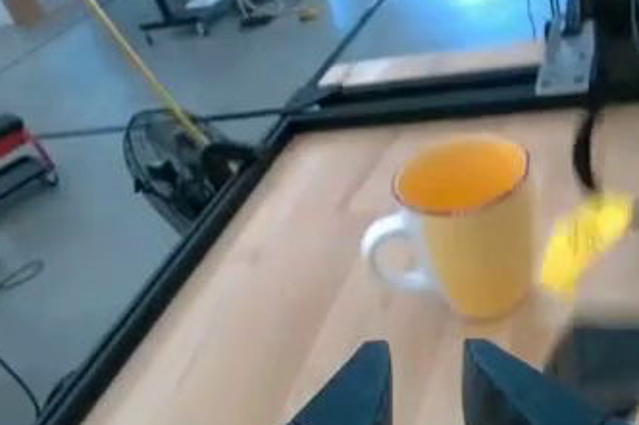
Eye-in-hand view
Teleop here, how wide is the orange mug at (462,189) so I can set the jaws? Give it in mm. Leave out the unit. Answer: 95
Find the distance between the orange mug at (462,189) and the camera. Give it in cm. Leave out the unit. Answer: 41.9
